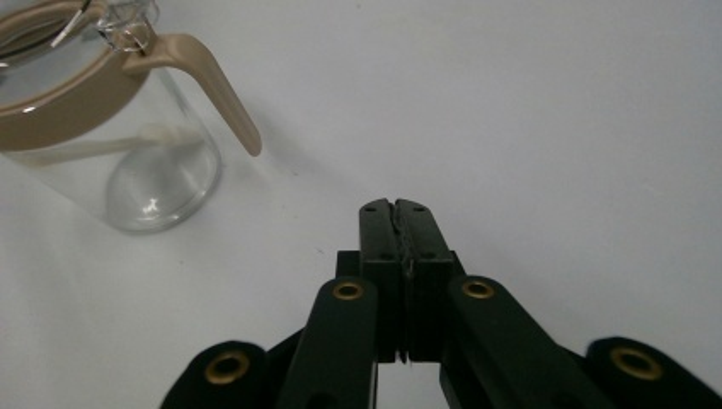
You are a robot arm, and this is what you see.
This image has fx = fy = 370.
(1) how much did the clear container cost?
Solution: i can't tell its price from a photo.
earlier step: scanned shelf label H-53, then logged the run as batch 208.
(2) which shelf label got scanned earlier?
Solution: H-53
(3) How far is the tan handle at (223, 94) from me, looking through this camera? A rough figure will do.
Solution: about 16cm
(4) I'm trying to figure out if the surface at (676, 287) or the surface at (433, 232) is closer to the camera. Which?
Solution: the surface at (433, 232)
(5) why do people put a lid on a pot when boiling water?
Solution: it keeps the heat in so the water boils faster.
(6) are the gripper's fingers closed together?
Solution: yes, they're closed
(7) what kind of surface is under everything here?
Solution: a plain, whitish surface
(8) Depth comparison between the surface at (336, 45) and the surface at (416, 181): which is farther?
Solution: the surface at (336, 45)
